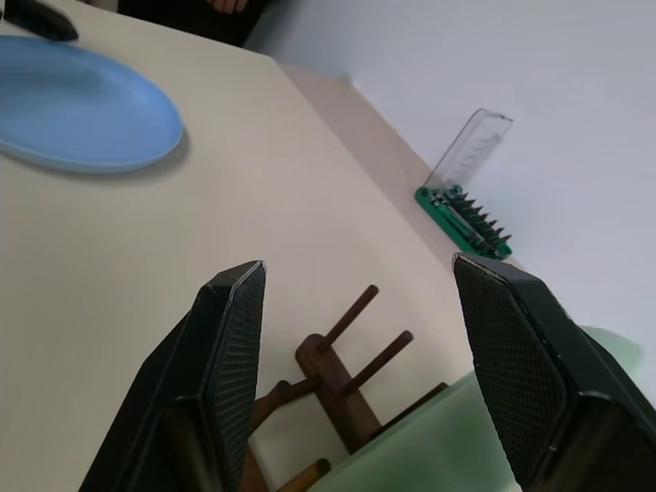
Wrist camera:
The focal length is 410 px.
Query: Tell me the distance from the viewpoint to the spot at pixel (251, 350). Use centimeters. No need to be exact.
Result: about 8 cm
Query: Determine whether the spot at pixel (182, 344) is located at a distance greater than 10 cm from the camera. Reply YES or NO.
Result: NO
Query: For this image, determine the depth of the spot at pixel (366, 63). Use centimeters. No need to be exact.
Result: about 83 cm
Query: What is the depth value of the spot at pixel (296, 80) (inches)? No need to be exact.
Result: about 29 in
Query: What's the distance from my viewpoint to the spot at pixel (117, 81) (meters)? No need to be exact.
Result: about 0.43 m
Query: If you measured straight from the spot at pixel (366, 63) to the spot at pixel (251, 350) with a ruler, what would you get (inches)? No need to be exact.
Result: about 33 in
